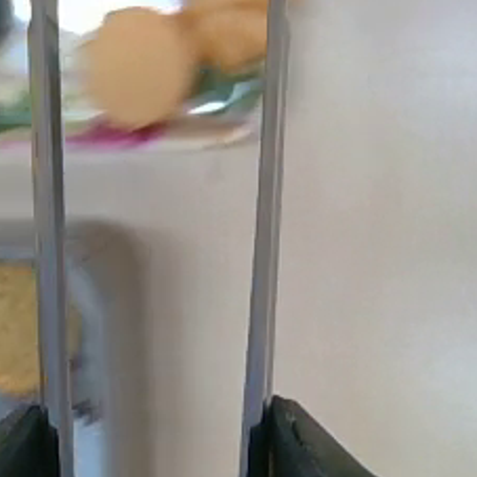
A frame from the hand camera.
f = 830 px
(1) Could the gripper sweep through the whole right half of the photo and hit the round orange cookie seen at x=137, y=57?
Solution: No
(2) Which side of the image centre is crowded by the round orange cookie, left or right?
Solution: Left
